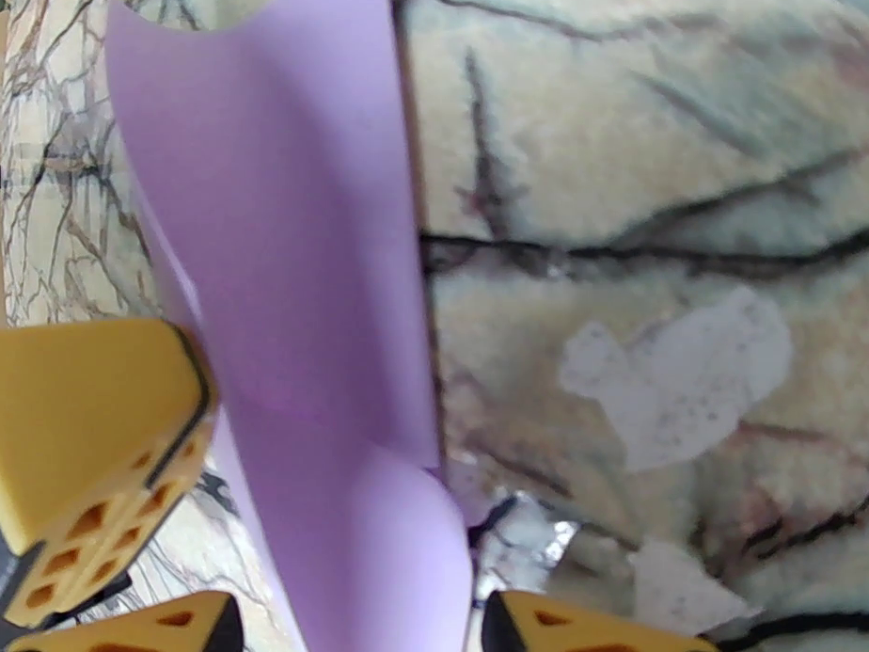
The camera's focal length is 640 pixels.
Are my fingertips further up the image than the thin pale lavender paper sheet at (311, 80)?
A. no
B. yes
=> A.
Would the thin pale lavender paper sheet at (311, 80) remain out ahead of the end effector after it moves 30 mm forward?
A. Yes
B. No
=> A.
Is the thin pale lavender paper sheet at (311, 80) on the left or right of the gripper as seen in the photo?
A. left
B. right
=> A.
